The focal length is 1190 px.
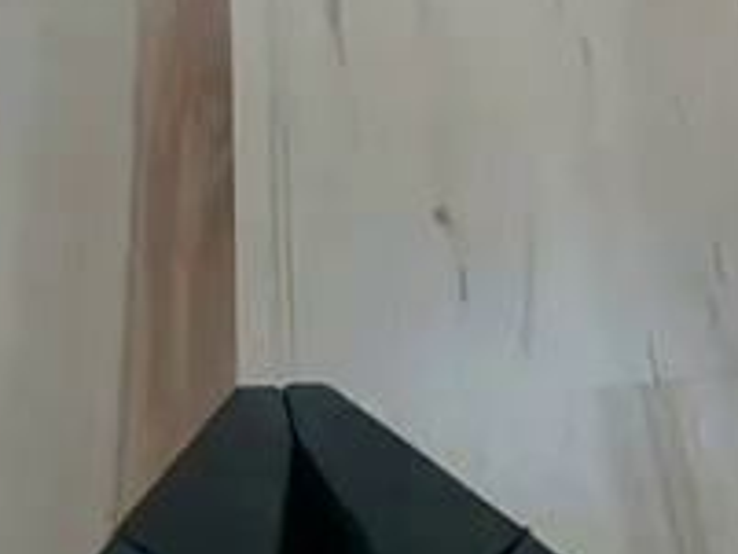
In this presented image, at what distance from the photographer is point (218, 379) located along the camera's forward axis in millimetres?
168

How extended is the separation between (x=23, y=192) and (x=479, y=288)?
0.242 feet

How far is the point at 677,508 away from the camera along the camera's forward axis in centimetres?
15.3

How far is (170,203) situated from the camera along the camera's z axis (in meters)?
0.18

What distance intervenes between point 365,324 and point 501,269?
0.02m

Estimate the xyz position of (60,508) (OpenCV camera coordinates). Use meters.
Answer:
(-0.043, 0.032, 0.162)

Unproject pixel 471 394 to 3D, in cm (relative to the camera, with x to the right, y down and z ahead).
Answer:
(1.3, 1.5, 16.3)

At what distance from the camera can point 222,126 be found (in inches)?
7.36

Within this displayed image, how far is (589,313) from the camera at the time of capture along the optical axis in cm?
16.6

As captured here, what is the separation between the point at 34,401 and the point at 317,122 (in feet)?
0.20

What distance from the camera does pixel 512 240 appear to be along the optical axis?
17.2 centimetres

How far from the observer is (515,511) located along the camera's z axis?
6.11 inches

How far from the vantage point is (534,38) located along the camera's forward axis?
18.6 cm

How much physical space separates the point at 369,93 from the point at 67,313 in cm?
5.7

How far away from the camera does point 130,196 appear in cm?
18.3

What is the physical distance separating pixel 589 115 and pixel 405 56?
30 mm

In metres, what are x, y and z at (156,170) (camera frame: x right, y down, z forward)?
(-0.034, -0.017, 0.185)

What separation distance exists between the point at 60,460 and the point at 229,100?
63mm
